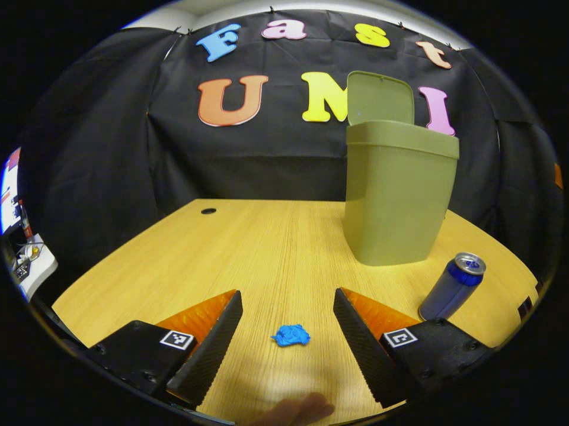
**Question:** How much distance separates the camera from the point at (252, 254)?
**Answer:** Roughly 14.4 inches

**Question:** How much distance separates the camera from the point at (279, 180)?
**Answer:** Roughly 28.5 inches

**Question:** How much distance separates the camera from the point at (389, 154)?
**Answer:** Roughly 9.1 inches

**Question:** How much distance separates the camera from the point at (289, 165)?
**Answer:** Roughly 27.8 inches

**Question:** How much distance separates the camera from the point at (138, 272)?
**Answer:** Roughly 10.9 inches

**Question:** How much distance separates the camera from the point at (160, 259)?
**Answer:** Roughly 12.9 inches

